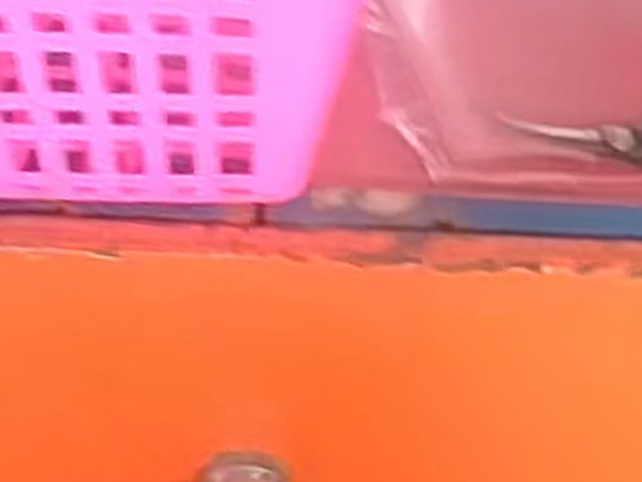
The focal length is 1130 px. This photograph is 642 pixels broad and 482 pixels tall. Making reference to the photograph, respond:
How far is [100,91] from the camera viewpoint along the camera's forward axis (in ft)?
1.018

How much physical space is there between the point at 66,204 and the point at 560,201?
0.158 meters

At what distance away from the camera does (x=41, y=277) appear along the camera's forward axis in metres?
0.336

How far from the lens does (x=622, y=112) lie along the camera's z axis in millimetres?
396

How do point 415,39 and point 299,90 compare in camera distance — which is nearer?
point 299,90

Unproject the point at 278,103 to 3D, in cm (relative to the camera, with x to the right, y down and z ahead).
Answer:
(-1.2, -3.8, 31.8)

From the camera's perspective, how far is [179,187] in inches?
13.57

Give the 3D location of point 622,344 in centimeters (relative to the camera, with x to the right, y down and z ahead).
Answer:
(9.9, 3.4, 36.7)

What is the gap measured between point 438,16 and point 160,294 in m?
0.155

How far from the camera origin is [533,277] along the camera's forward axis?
34.0 centimetres

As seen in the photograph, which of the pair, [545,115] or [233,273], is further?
[545,115]

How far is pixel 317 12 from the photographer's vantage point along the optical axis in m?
0.297

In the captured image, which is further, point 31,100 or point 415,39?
point 415,39

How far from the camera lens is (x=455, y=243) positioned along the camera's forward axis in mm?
346

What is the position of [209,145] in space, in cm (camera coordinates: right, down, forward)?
(-3.2, -2.7, 32.9)

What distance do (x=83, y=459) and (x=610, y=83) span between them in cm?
23.1

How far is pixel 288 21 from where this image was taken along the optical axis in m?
0.295

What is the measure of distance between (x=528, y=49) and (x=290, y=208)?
11.3cm

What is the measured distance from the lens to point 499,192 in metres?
0.366

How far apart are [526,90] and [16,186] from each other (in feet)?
0.584

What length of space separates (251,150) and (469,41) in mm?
119
